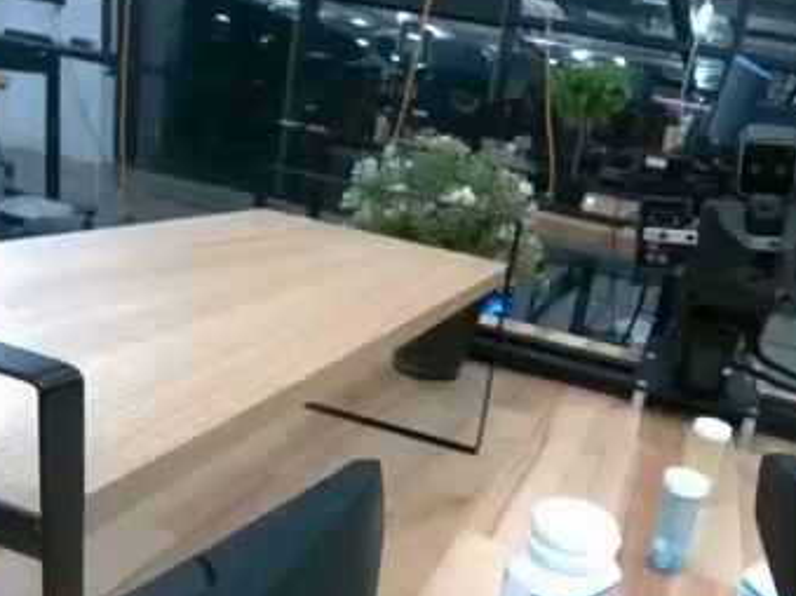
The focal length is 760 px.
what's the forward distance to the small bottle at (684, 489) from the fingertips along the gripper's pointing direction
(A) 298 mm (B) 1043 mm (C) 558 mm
A

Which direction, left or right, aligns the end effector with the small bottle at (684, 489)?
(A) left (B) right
B

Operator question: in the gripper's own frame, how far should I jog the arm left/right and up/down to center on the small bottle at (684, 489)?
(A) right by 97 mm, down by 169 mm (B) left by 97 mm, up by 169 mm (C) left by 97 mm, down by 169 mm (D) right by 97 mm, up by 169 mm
A

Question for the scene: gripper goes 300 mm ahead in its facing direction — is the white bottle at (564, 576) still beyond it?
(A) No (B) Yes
A

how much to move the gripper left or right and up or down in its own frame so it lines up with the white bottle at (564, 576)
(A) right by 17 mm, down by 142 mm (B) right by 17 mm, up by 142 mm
A

